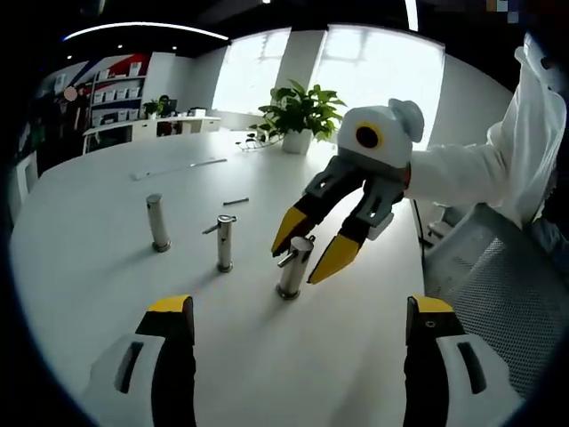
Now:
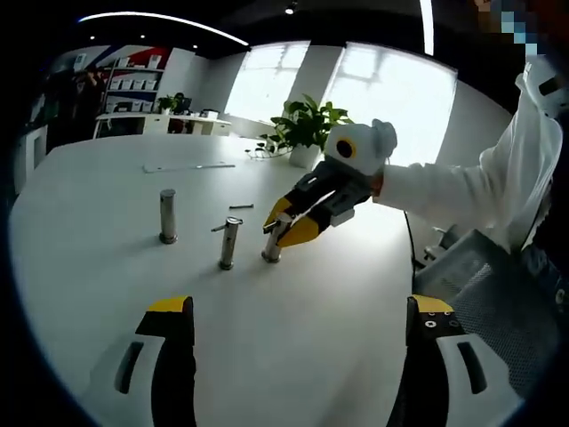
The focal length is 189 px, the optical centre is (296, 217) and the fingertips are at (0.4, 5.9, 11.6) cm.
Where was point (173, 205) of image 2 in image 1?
[160, 210]
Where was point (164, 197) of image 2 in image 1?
[151, 203]
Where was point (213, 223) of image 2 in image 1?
[207, 223]
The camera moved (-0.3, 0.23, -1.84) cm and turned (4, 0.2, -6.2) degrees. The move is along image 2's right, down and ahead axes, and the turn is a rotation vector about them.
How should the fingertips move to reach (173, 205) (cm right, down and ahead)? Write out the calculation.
Same point in image 1: (160, 210)
Lens distortion: too large to triangulate
Estimated depth ≈ 18.2 cm
Right of the camera ≈ -14.1 cm
Down from the camera ≈ -1.4 cm
Offset = (right, down, depth) - fingertips = (-14.1, -1.4, 18.2) - (0.4, 5.9, 11.6) = (-14.5, -7.3, 6.6) cm
If I closed now, would that point be between the fingertips? no
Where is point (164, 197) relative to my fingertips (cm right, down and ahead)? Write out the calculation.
Same point in image 1: (151, 203)
Lens distortion: too large to triangulate
Estimated depth ≈ 16.9 cm
Right of the camera ≈ -14.4 cm
Down from the camera ≈ -2.2 cm
Offset = (right, down, depth) - fingertips = (-14.4, -2.2, 16.9) - (0.4, 5.9, 11.6) = (-14.8, -8.1, 5.3) cm
If I closed now, would that point be between the fingertips? no
